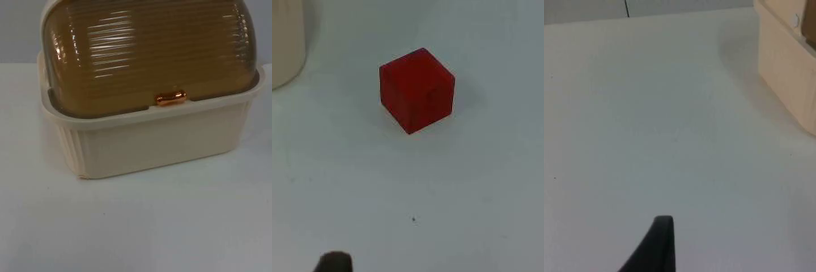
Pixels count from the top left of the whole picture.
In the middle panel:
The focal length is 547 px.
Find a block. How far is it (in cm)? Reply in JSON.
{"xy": [417, 88], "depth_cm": 47.4}
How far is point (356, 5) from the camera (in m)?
0.635
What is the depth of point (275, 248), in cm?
42.4
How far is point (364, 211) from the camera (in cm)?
44.4
